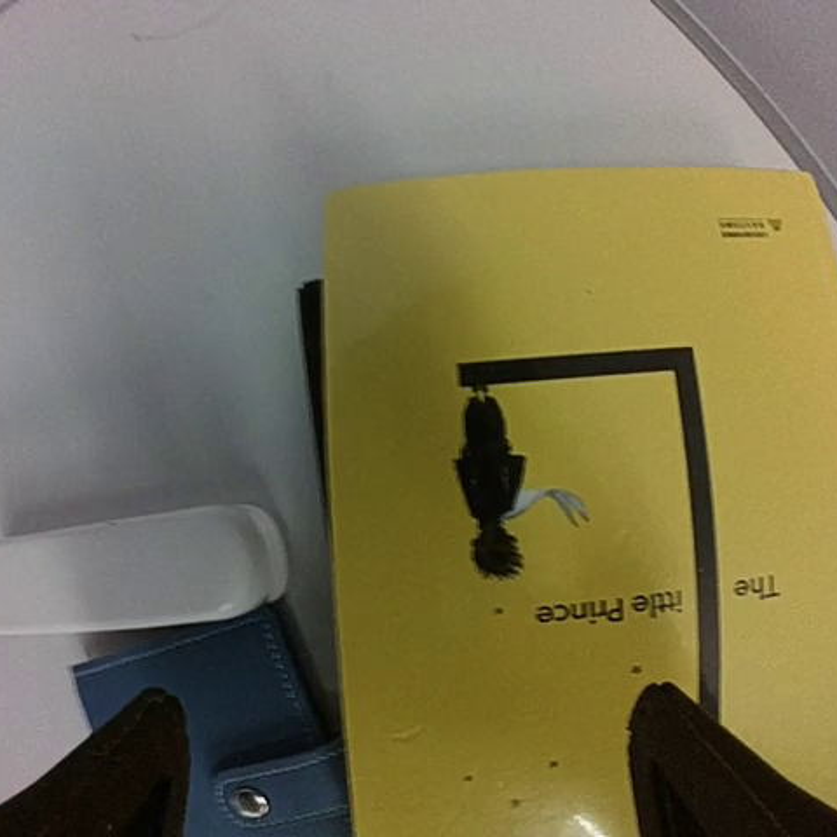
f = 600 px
If the robot kept only the right half of the image, would the part of the dark blue stitched leather case seen at (255,731) still be visible?
no
If this photo were printed mirror-reversed across a two-page spread, which page would the book be on, left or right?
left
